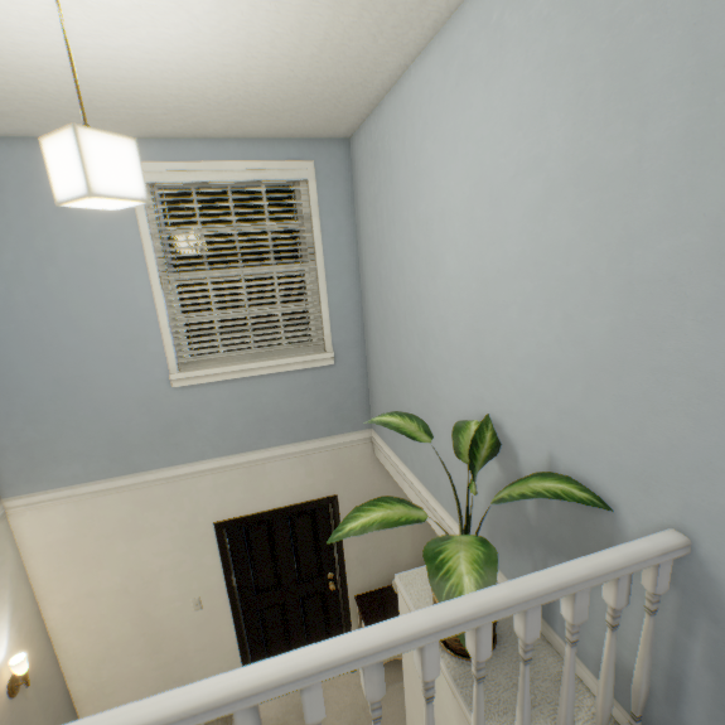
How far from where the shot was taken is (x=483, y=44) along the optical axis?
5.08 feet

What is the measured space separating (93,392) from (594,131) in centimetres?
337

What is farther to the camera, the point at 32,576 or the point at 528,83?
the point at 32,576

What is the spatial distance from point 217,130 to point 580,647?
3433 millimetres

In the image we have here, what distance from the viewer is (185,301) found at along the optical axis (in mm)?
3113

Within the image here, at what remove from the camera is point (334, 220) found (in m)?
3.29

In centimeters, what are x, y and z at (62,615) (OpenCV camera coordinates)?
(-249, 211, 326)

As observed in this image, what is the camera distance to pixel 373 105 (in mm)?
2582

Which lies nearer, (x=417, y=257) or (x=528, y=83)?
(x=528, y=83)

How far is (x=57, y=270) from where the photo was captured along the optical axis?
281cm

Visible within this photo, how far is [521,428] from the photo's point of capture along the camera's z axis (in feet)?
5.31

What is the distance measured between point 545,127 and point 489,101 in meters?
0.35

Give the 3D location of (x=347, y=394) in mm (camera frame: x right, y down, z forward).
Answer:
(-135, 290, 3619)

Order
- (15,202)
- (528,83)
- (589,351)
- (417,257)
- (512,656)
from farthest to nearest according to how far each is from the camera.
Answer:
1. (15,202)
2. (417,257)
3. (512,656)
4. (528,83)
5. (589,351)

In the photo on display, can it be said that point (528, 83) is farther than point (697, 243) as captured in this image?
Yes

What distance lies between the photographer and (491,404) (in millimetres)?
1803

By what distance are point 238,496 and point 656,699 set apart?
3.06 metres

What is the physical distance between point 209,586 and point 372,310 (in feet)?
9.47

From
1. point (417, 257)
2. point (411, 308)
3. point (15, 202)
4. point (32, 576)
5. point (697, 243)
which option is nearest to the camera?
point (697, 243)

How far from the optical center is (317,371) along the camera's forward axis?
138 inches

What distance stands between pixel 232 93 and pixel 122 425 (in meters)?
2.43

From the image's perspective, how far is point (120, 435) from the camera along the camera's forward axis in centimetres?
313

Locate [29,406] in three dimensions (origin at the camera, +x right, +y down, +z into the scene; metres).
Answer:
(-2.42, 0.33, 2.91)
